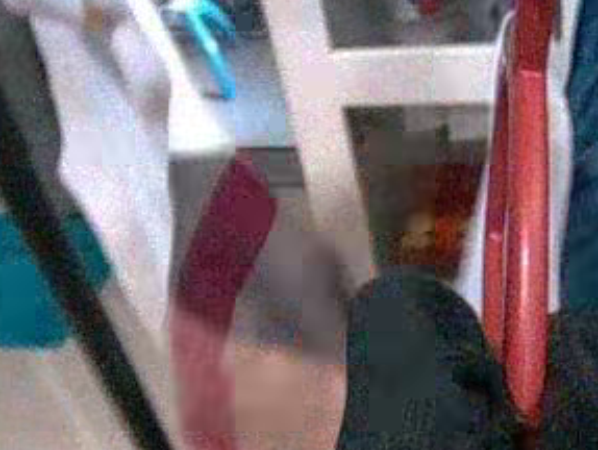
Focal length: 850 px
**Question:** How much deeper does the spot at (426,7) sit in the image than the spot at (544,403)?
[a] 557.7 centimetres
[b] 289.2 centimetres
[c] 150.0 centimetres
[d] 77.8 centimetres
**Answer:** d

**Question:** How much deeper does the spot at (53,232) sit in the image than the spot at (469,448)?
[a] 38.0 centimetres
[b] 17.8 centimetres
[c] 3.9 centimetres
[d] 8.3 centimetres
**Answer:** a

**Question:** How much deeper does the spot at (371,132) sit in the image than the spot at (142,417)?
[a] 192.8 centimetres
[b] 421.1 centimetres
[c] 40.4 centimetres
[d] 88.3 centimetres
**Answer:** c

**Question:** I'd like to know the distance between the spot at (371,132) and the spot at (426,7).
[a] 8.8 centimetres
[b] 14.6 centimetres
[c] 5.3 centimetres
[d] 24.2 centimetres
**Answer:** b

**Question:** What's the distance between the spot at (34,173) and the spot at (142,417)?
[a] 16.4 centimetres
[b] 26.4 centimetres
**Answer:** a

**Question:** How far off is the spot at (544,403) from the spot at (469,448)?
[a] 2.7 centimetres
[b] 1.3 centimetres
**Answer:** b

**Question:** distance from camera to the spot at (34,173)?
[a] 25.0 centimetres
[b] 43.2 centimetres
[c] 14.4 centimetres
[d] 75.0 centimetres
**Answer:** b

